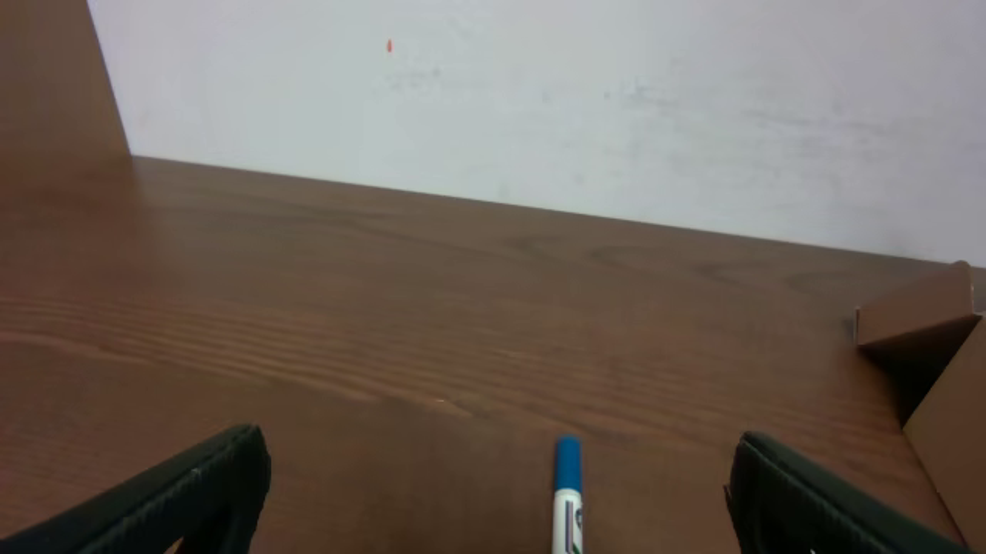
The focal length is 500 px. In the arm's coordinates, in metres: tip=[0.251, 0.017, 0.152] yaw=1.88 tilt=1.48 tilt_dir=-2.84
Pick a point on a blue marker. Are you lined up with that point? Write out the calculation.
Blue marker: pixel (570, 453)
Going straight down, the gripper lands: below the image
Gap right in the image: about 0.057 m
Gap up in the image: about 0.128 m
Image right, in the arm's axes = (cos(yaw), sin(yaw)) = (cos(1.88), sin(1.88)) = (-0.304, 0.953)
Image up, in the arm's axes = (-sin(yaw), cos(yaw)) = (-0.953, -0.304)
Move = gap right * image right + gap up * image up = 0.057 * (-0.304, 0.953) + 0.128 * (-0.953, -0.304) = (-0.139, 0.015) m
Goal = tip + move = (0.251, 0.017) + (-0.139, 0.015) = (0.112, 0.032) m
Length of the move = sqrt((-0.139)^2 + 0.015^2) = 0.140 m
Lined up (within 0.02 m)? 0.140 >= 0.02, so no
